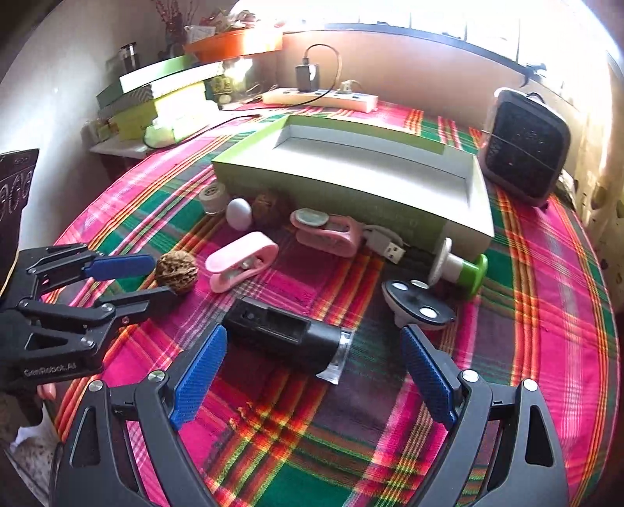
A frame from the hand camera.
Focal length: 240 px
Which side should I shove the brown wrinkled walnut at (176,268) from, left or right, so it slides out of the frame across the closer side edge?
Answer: Right.
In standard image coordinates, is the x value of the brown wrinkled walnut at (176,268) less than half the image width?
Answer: Yes.
